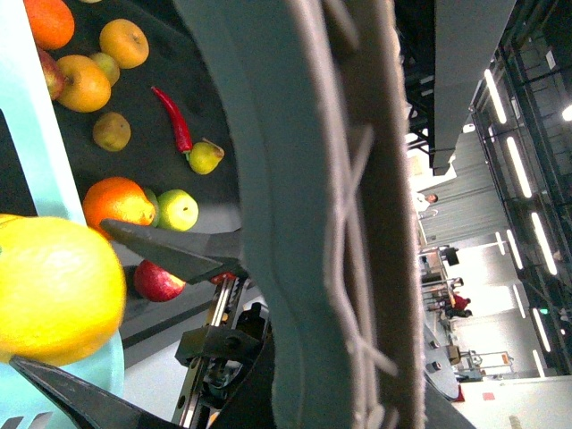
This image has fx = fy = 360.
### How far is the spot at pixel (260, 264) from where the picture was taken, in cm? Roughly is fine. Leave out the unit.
6

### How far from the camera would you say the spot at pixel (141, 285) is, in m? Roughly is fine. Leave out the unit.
0.53

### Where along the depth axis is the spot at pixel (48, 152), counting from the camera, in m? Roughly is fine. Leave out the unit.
0.16

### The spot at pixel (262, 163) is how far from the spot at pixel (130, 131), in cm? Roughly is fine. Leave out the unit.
65

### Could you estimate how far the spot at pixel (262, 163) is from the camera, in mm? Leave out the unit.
52

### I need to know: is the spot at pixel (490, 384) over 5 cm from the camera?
yes

